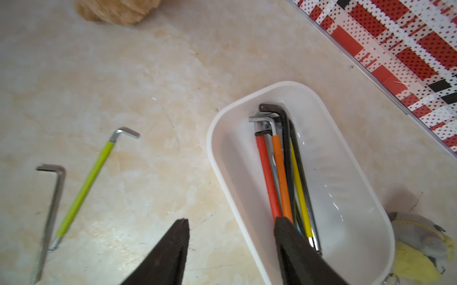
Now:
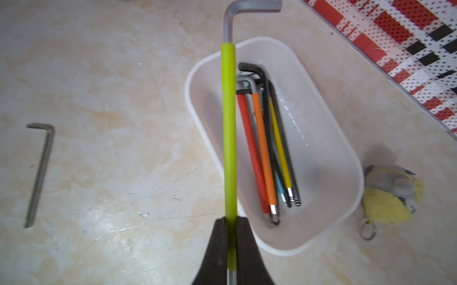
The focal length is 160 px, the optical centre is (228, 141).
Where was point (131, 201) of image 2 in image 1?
[143, 252]
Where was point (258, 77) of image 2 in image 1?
[278, 115]
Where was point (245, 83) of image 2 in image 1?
[265, 122]
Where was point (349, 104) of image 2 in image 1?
[369, 142]
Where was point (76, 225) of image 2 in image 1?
[83, 280]
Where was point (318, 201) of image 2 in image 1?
[340, 252]
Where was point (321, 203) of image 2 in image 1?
[343, 256]
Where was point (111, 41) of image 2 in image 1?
[123, 74]
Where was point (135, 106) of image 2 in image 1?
[148, 145]
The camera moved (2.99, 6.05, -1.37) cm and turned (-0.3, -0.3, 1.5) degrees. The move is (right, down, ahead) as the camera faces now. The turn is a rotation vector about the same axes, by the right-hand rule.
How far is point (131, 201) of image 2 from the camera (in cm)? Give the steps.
Same point in image 1: (143, 252)
Lens distortion: small, but non-square pixels can throw off triangulation
Depth by eye ≈ 22.8 cm
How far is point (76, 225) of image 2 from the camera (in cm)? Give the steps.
Same point in image 1: (83, 280)
Lens distortion: small, but non-square pixels can throw off triangulation
Depth by eye ≈ 21.5 cm
